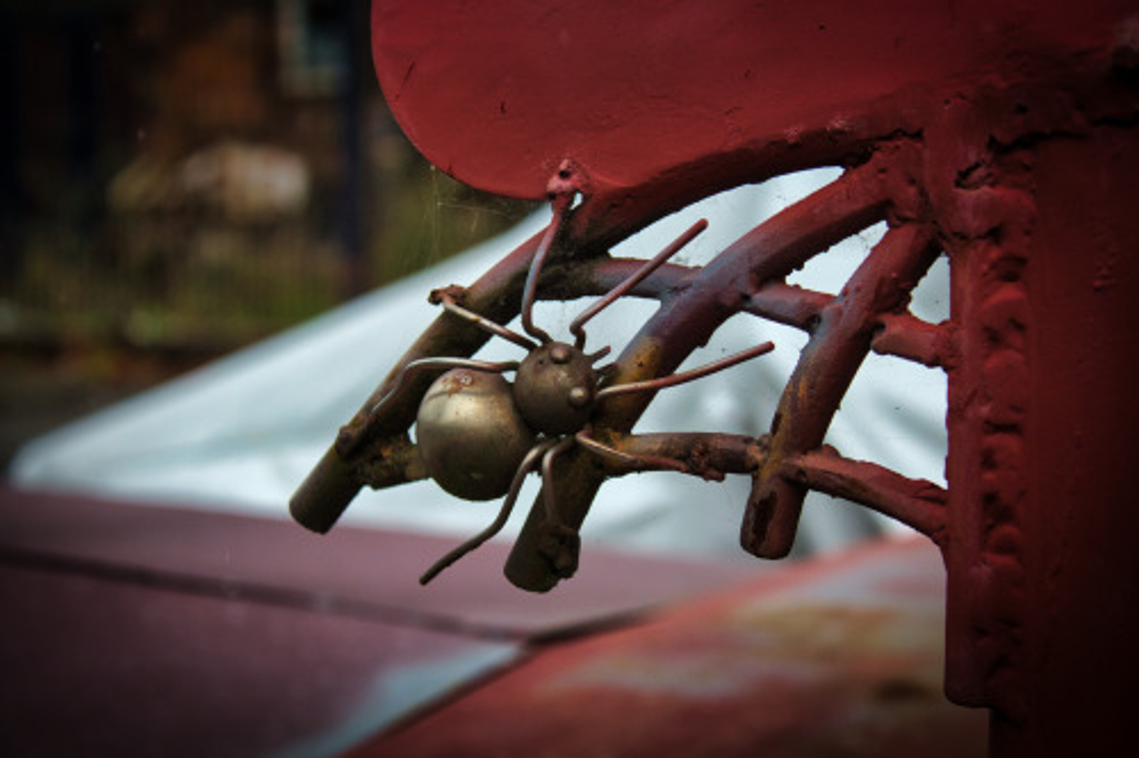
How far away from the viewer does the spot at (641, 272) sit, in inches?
Roughly 17.4 inches.
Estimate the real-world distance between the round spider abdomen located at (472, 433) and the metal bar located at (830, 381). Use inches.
3.2 inches or so.
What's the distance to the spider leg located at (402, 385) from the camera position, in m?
Roughly 0.465 meters from the viewpoint.
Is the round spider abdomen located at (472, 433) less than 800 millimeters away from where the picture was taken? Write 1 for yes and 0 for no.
1
